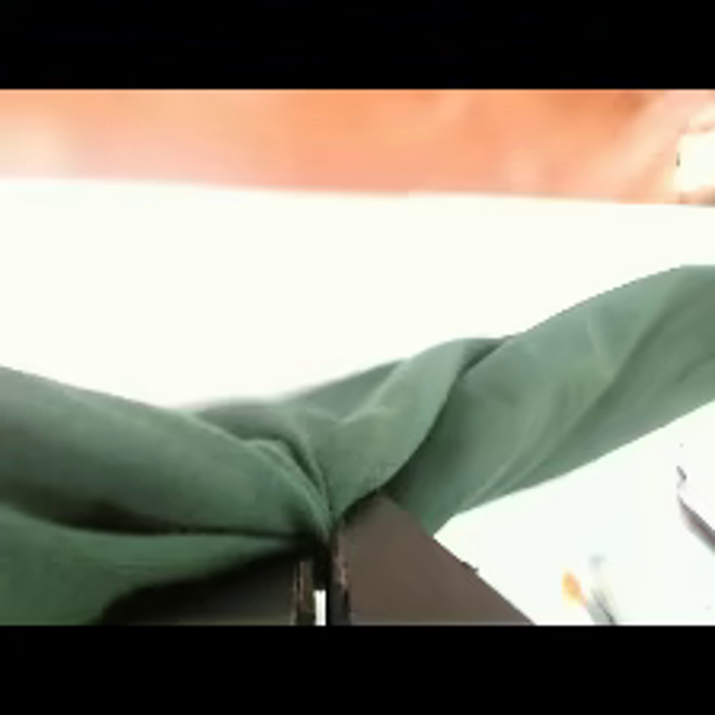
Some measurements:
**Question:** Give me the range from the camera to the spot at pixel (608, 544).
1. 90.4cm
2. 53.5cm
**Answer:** 1.

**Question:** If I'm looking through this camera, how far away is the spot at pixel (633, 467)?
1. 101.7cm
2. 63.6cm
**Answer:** 1.

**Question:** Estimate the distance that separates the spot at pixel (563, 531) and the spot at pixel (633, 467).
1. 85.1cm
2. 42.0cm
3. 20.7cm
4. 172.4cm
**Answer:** 3.

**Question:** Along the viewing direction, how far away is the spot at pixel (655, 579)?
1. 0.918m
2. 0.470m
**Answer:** 1.

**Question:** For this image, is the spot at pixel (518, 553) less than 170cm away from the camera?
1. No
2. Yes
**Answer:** 2.

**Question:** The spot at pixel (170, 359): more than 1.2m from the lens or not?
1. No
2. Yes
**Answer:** 1.

